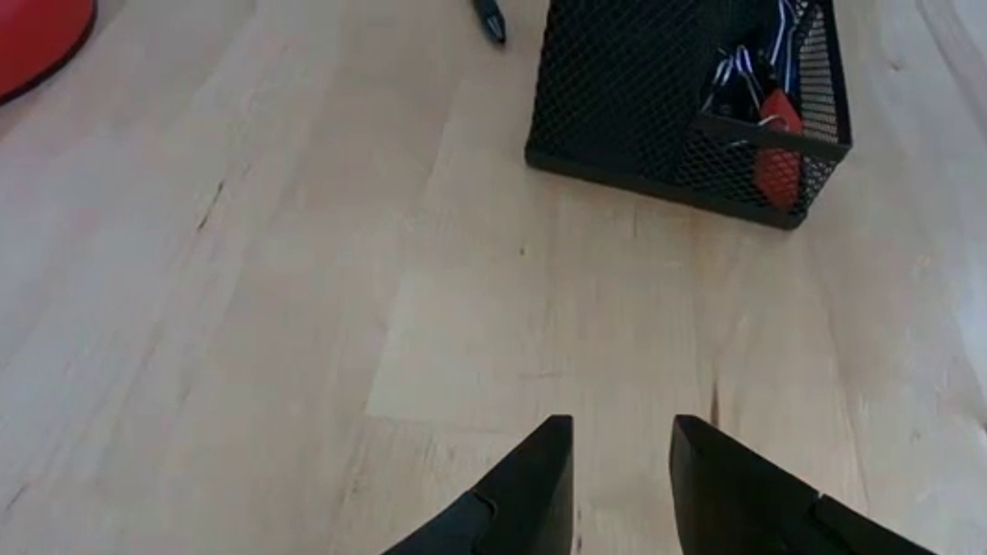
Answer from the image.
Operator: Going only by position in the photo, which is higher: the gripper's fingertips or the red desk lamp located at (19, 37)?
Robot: the red desk lamp located at (19, 37)
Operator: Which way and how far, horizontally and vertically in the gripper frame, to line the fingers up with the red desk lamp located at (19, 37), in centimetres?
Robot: left: 19.3 / up: 8.3
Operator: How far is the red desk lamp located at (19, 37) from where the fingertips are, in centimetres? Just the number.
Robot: 24.8
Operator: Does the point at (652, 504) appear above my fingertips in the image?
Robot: no
